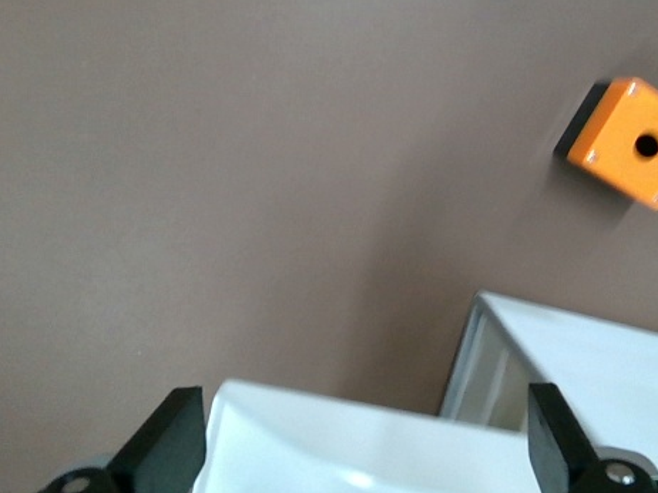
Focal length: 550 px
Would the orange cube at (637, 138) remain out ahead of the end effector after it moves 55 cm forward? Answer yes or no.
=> no
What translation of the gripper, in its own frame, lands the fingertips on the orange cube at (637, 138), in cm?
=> 20 cm to the right / 7 cm up / 27 cm forward
